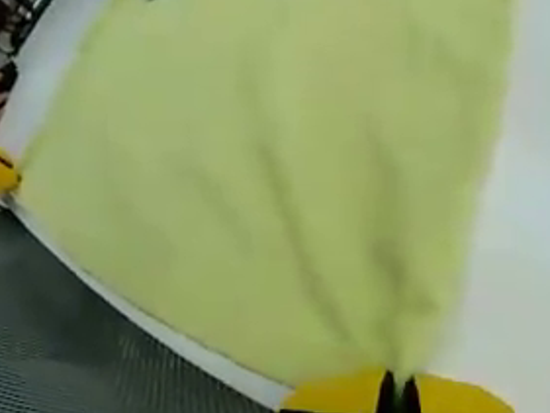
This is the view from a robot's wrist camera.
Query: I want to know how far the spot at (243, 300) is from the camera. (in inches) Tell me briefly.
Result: The depth is 6.2 inches.
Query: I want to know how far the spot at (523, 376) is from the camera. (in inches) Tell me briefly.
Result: I'd say 3.9 inches.
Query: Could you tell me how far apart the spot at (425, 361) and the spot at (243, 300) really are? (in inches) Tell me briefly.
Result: I get 2.8 inches.
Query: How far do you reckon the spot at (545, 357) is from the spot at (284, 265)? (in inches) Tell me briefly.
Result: roughly 3.7 inches
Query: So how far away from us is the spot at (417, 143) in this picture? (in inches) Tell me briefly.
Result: 5.4 inches from the camera.
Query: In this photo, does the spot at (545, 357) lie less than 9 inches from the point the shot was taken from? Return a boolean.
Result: true
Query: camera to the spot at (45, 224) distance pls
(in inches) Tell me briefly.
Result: 10.8 inches or so.
